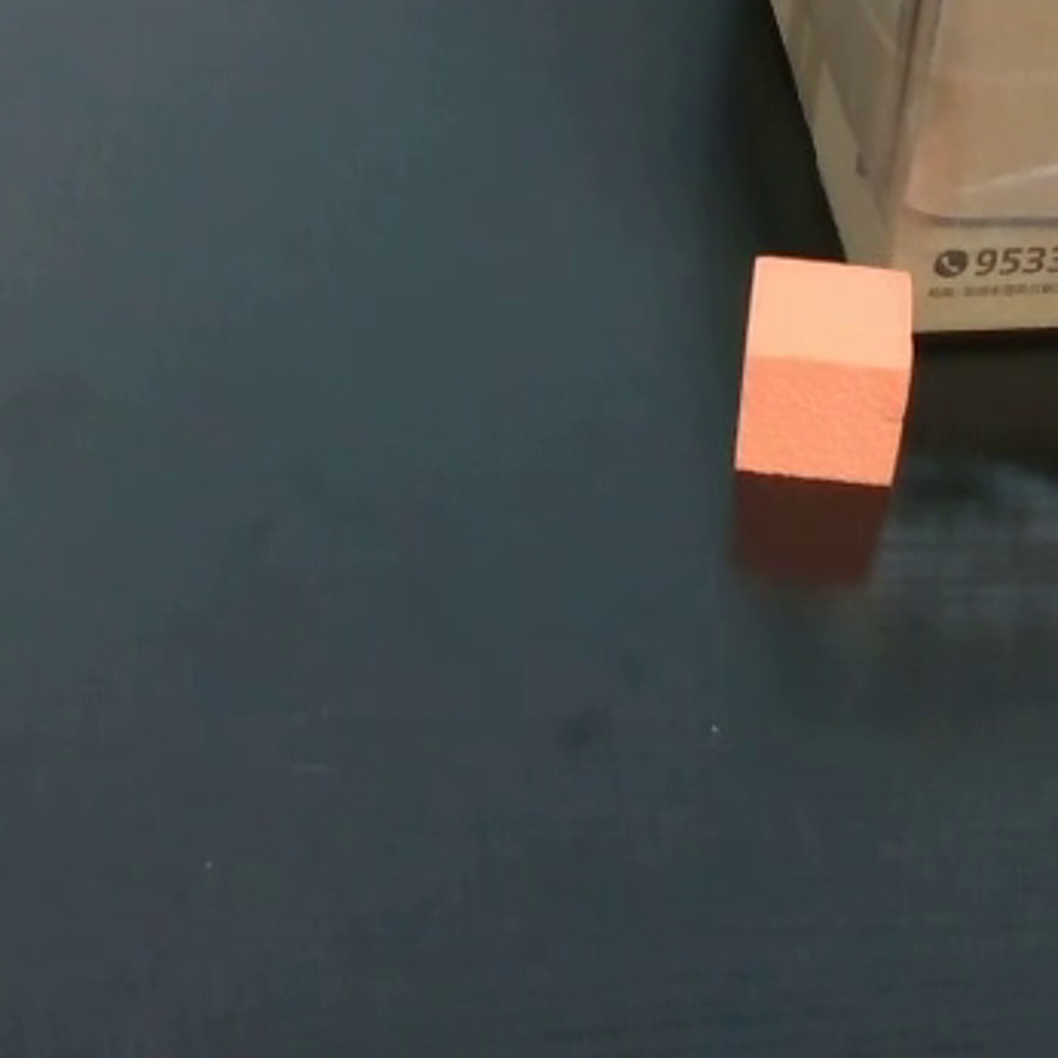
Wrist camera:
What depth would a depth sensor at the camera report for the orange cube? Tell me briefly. That's 40.9 centimetres.
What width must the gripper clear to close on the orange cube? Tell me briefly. My estimate is 3.6 centimetres.
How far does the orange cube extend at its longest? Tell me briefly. About 5.1 centimetres, I think.
